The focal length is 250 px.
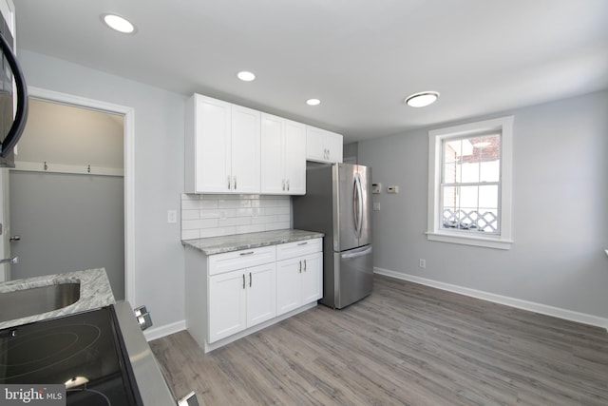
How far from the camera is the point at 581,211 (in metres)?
2.62

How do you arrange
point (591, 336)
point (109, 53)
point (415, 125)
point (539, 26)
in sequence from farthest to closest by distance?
point (415, 125) → point (591, 336) → point (109, 53) → point (539, 26)

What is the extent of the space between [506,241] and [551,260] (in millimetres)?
426

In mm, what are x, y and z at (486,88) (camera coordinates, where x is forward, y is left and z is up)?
(2428, -1775, 1106)

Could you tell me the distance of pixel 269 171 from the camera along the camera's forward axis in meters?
2.88

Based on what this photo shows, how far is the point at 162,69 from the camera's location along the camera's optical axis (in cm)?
205

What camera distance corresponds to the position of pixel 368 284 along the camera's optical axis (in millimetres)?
3340

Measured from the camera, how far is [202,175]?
7.81ft

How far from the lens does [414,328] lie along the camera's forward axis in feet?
8.46

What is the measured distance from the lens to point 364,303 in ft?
10.5

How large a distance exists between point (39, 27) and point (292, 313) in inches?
121

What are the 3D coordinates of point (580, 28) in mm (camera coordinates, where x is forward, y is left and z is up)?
(1560, -1726, 1090)

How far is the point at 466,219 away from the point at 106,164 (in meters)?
4.72

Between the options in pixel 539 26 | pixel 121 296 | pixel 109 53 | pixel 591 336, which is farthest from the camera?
pixel 121 296

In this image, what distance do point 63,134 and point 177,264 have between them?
195 cm

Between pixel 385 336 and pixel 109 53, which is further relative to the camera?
pixel 385 336

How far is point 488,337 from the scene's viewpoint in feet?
7.95

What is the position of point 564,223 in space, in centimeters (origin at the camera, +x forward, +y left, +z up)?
(272, -283, -23)

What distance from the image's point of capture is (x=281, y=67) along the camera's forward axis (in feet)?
6.70

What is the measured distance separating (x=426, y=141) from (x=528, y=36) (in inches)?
85.2

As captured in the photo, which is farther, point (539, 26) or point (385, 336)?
point (385, 336)

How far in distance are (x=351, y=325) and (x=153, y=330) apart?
1938 mm

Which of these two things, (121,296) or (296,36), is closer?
(296,36)
